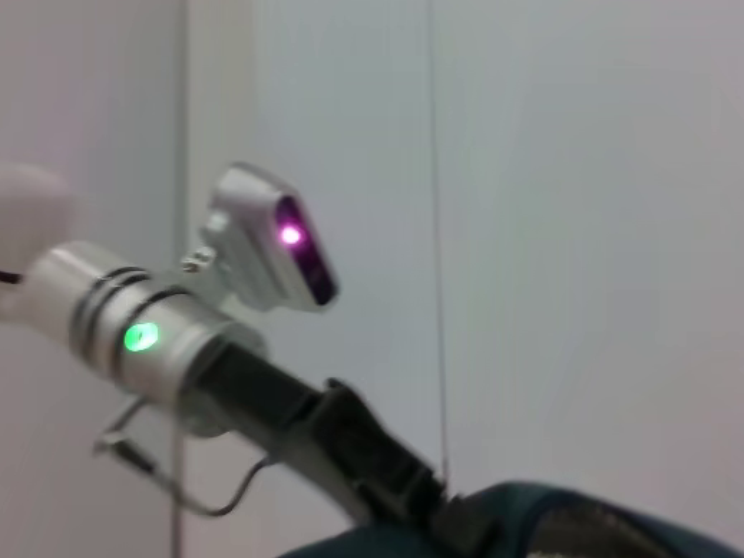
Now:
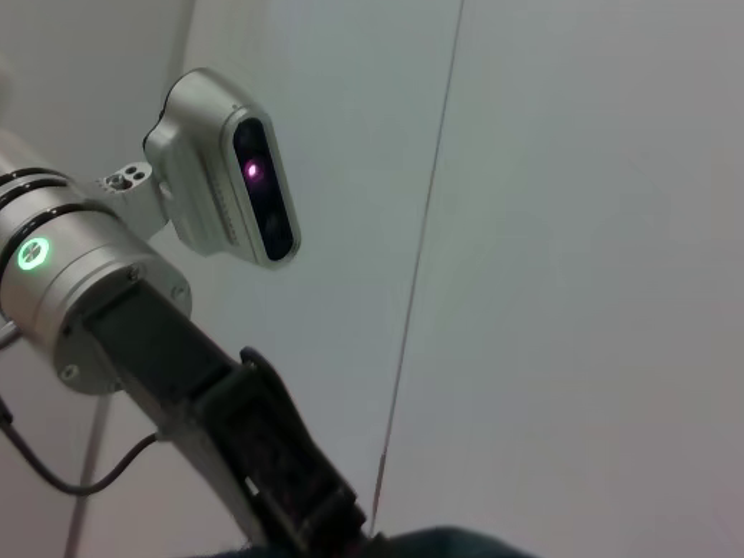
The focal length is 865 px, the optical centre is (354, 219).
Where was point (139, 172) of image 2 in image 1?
[205, 256]
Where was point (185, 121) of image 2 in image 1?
[233, 208]
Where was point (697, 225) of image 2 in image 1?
[672, 211]
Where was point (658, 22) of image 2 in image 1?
[607, 44]
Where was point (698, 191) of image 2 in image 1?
[667, 182]
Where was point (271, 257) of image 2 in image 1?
[318, 303]
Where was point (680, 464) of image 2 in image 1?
[696, 414]
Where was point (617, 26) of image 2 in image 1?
[574, 52]
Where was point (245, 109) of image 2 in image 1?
[280, 191]
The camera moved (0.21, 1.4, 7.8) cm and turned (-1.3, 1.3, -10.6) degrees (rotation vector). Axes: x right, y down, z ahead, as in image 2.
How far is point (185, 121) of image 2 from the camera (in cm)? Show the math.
In image 1: (233, 208)
Lens distortion: small
Corrected for the turn = (233, 208) rotated by (1.3, -1.3, 10.6) degrees = (219, 164)
Disparity in y = 164 - 121 = 43 px
Pixels from centre = 164 - 219 = -55 px
Depth = (focal length * move down - pixels from centre * move ahead) / disparity = (865 * 1.4 - (-55) * 7.8) / 43 = (1211 - (-429)) / 43 = 1640 / 43 = 38.1 cm
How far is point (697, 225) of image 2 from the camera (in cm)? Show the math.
In image 1: (672, 211)
Lens distortion: small
Corrected for the turn = (672, 211) rotated by (1.3, -1.3, 10.6) degrees = (648, 248)
Disparity in x = 648 - 697 = -49 px
Pixels from centre = 648 - 354 = 294 px
Depth = (focal length * move right - pixels from centre * move ahead) / disparity = (865 * 0.21 - 294 * 7.8) / (-49) = (181.65 - 2293.2) / (-49) = -2111.55 / (-49) = 43.1 cm
